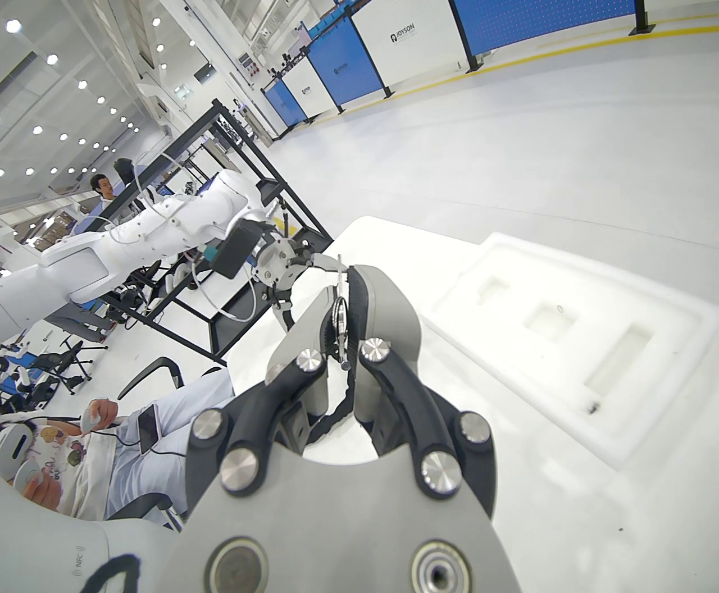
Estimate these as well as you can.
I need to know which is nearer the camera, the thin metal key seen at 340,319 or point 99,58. the thin metal key seen at 340,319
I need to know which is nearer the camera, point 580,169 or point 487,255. point 487,255
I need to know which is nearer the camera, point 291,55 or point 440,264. point 440,264
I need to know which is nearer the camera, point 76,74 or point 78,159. point 76,74
